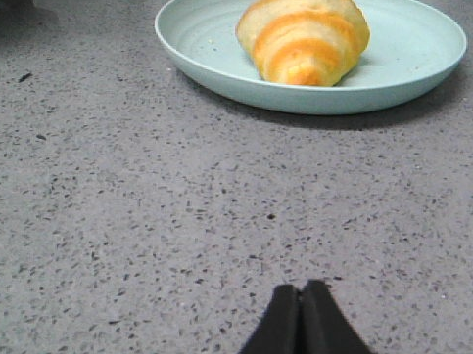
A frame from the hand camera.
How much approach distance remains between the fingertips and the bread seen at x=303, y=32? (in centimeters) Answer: 19 centimeters.
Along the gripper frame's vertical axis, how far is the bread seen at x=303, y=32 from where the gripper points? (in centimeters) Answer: Up by 6 centimeters.
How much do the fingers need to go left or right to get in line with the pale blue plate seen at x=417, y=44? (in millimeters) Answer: Right by 86 millimeters.
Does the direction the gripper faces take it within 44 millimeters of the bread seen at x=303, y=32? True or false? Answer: False.
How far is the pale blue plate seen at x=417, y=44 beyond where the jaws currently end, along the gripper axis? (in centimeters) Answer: 27 centimeters.
